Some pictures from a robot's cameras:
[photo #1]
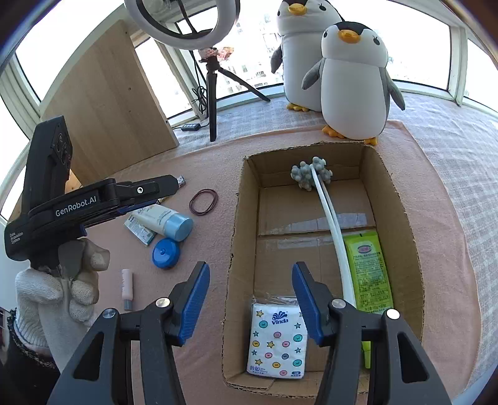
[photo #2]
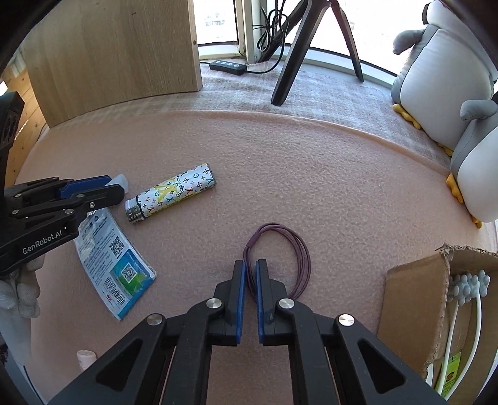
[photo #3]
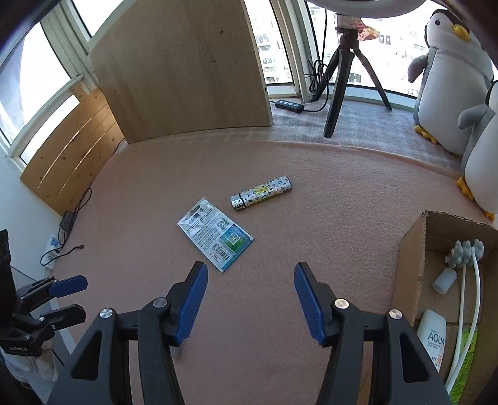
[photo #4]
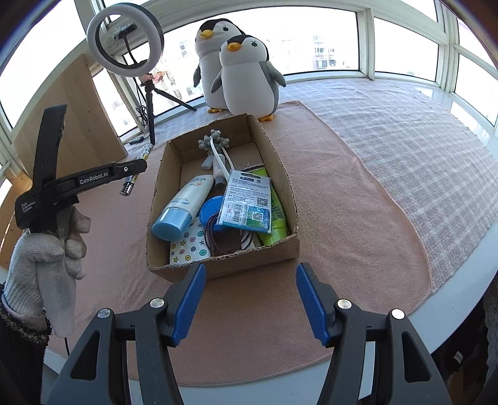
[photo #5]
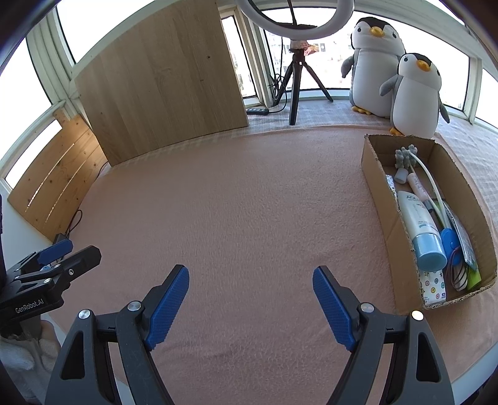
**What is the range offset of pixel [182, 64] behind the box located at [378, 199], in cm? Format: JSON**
{"answer_cm": 11.8}

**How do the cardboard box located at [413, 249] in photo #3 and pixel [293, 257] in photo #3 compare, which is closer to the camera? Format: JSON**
{"answer": "cardboard box located at [413, 249] in photo #3"}

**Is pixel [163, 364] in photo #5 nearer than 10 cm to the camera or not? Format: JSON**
{"answer": false}

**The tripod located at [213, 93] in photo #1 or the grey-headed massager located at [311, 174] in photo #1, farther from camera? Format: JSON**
{"answer": "tripod"}

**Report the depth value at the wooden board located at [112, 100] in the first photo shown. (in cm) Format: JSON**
{"answer_cm": 34.0}

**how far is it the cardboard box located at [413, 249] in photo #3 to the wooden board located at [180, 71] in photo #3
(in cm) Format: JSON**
{"answer_cm": 47.7}

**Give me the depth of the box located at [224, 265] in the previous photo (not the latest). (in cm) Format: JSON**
{"answer_cm": 18.2}

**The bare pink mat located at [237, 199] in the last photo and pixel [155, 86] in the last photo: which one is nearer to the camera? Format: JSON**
{"answer": "bare pink mat located at [237, 199] in the last photo"}

